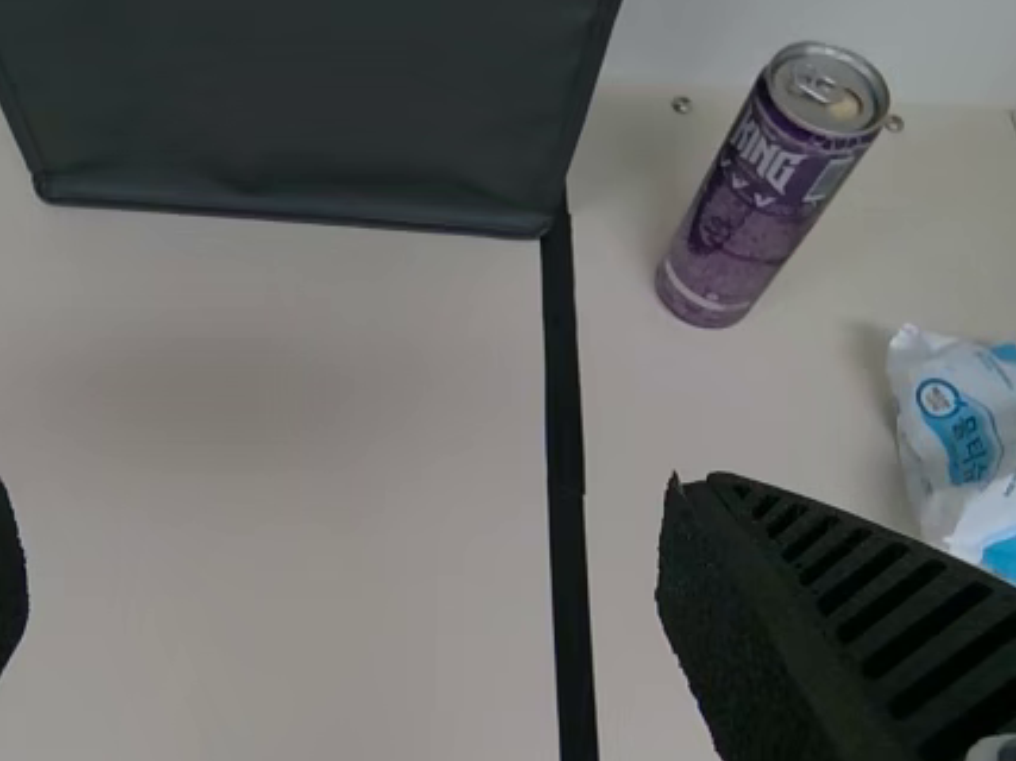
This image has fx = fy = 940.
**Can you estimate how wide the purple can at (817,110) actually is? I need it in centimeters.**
5.4 centimeters

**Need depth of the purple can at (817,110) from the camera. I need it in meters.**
0.398 meters

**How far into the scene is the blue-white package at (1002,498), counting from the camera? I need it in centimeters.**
43.0 centimeters

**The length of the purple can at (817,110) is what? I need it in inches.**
6.0 inches

